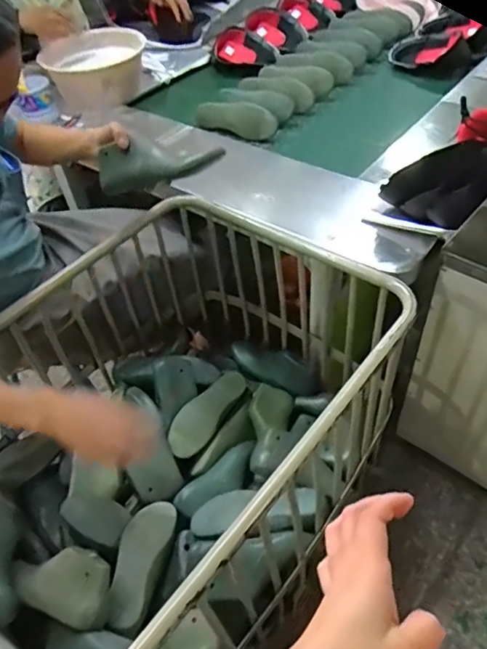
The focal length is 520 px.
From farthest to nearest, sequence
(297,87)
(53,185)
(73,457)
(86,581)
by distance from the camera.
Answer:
(53,185) > (297,87) > (73,457) > (86,581)

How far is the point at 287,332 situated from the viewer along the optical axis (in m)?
1.23

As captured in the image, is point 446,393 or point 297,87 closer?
point 446,393

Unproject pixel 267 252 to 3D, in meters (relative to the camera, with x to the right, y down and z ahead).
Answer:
(0.050, -0.152, 1.095)

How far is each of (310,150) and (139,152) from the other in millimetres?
564

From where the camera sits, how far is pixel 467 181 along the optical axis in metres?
0.86

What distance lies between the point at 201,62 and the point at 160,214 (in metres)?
0.78

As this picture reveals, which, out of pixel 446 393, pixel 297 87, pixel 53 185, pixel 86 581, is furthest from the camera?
pixel 53 185

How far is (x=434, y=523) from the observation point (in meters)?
1.38

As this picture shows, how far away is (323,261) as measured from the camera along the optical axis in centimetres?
102.4

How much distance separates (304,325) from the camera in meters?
1.18

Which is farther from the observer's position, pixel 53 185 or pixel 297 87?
pixel 53 185

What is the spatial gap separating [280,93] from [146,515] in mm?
1103

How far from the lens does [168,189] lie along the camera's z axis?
1.03 metres

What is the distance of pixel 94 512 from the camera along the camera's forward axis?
3.292ft

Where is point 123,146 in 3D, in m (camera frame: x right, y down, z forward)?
(-0.219, -0.326, 0.944)

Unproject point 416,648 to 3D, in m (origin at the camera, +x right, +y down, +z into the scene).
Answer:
(0.096, 0.180, 0.287)

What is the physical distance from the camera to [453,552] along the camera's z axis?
50.69 inches

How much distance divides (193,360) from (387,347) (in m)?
0.55

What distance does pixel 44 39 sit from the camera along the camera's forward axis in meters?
1.40

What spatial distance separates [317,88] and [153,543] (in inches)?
47.26

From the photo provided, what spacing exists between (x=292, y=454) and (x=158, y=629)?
10.01 inches

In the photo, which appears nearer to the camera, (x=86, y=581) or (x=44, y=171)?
(x=86, y=581)
